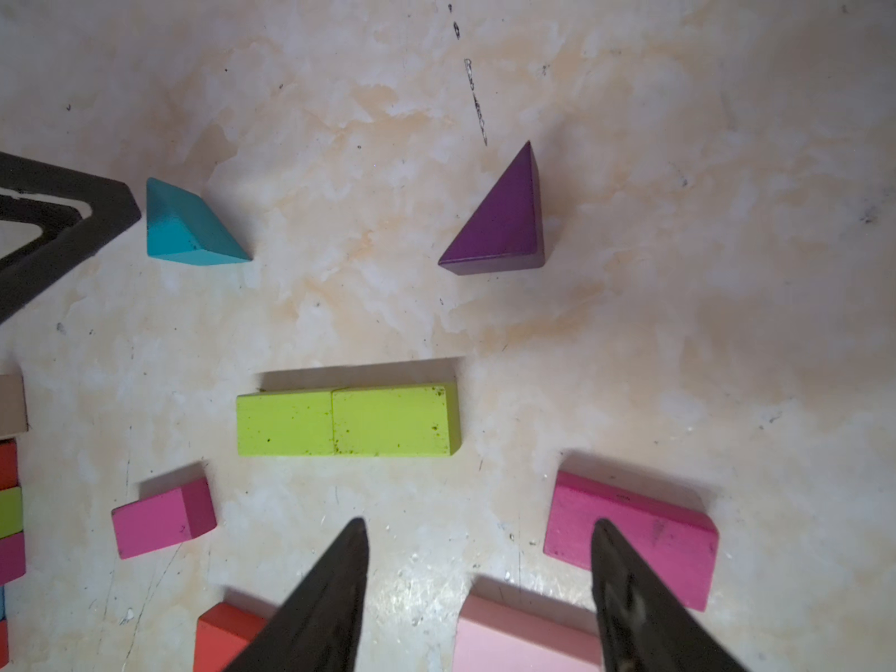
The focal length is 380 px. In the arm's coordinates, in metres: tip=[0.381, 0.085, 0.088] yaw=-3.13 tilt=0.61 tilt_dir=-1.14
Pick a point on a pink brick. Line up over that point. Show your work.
Pink brick: pixel (518, 639)
Spot straight below the gripper: (521, 466)
Error right in the image ≈ 0.000 m
Error up in the image ≈ -0.063 m
Image right, in the arm's axes = (cos(yaw), sin(yaw)) = (cos(-3.13), sin(-3.13)) = (-1.000, -0.012)
Image up, in the arm's axes = (-sin(yaw), cos(yaw)) = (0.012, -1.000)
Move = error right × image right + error up × image up = 0.000 × (-1.000, -0.012) + (-0.063) × (0.012, -1.000) = (-0.001, 0.063) m
Target = tip + move = (0.381, 0.085) + (-0.001, 0.063) = (0.380, 0.148) m
Distance to move = √((-0.001)² + 0.063²) = 0.063 m
Lined up before moving (within 0.02 m)? 0.063 ≥ 0.02, so no
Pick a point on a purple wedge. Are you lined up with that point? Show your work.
Purple wedge: pixel (502, 222)
Spot straight below the gripper: (521, 466)
Error right in the image ≈ -0.003 m
Error up in the image ≈ 0.095 m
Image right, in the arm's axes = (cos(yaw), sin(yaw)) = (cos(-3.13), sin(-3.13)) = (-1.000, -0.012)
Image up, in the arm's axes = (-sin(yaw), cos(yaw)) = (0.012, -1.000)
Move = error right × image right + error up × image up = -0.003 × (-1.000, -0.012) + 0.095 × (0.012, -1.000) = (0.004, -0.095) m
Target = tip + move = (0.381, 0.085) + (0.004, -0.095) = (0.385, -0.010) m
Distance to move = √(0.004² + (-0.095)²) = 0.095 m
Lined up (within 0.02 m)? 0.095 ≥ 0.02, so no
